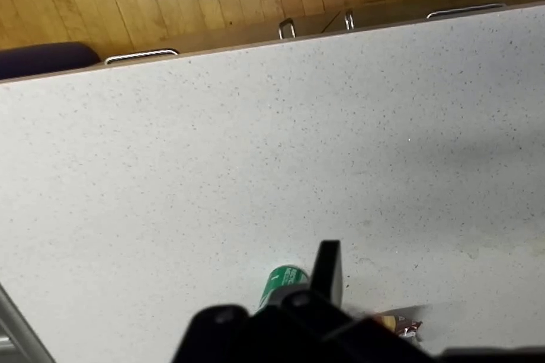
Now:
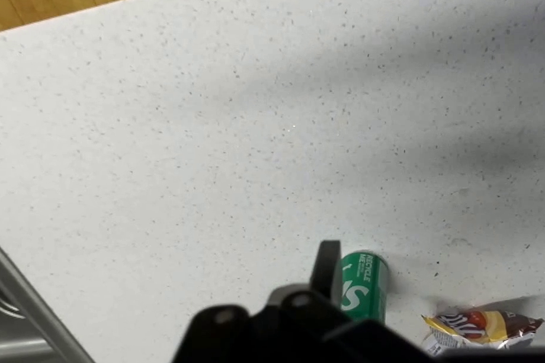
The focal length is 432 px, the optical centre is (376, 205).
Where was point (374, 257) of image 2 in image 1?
[298, 271]
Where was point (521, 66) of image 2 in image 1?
[404, 135]
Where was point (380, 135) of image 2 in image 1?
[303, 178]
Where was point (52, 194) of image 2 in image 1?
[31, 209]
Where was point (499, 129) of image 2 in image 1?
[390, 179]
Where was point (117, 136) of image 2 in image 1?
[93, 167]
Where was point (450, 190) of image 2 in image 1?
[356, 221]
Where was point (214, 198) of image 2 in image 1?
[170, 218]
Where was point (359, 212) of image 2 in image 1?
[287, 234]
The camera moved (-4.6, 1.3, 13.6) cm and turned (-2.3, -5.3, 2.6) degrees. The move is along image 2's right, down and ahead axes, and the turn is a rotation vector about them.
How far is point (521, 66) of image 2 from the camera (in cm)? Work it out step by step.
Match in image 1: (404, 135)
Lens distortion: small
With the camera's turn undone = (404, 135) rotated by (2.3, 5.3, -2.6) degrees = (441, 114)
Parallax in x = 441 - 521 = -80 px
Pixels from centre = 441 - 376 = 65 px
Depth = (focal length * move right - pixels from centre * move ahead) / parallax = (432 * (-4.6) - 65 * 13.6) / (-80) = (-1987.2 - 884) / (-80) = -2871.2 / (-80) = 35.9 cm
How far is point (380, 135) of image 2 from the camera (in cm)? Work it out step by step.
Match in image 1: (303, 178)
Lens distortion: small
With the camera's turn undone = (303, 178) rotated by (2.3, 5.3, -2.6) degrees = (342, 163)
Parallax in x = 342 - 380 = -38 px
Pixels from centre = 342 - 376 = -34 px
Depth = (focal length * move right - pixels from centre * move ahead) / parallax = (432 * (-4.6) - (-34) * 13.6) / (-38) = (-1987.2 - (-462.4)) / (-38) = -1524.8 / (-38) = 40.1 cm
